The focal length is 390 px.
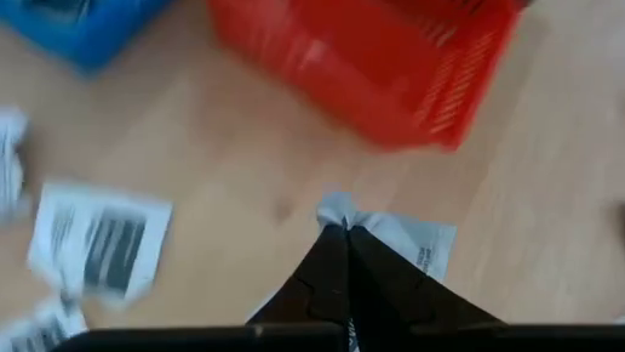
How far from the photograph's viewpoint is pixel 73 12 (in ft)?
0.619

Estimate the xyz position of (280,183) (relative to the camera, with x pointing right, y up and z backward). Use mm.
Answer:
(-17, -4, -211)

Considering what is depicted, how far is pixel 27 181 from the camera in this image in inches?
6.92

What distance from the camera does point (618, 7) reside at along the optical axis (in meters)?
0.339

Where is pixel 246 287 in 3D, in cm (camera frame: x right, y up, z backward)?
(-3.3, -5.5, -19.4)

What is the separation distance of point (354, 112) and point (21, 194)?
0.530 feet

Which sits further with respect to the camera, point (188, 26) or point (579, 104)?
point (579, 104)

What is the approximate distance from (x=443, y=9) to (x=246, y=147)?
149mm

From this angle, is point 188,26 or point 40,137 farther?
point 188,26

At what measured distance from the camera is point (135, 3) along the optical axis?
0.175 meters

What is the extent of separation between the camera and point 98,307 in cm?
17.3

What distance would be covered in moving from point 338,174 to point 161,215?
96 millimetres

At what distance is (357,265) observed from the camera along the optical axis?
0.279ft

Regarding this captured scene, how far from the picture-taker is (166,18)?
214 mm

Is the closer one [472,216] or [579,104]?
[472,216]

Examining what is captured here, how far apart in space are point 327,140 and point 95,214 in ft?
0.409

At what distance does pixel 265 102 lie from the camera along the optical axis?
0.721ft
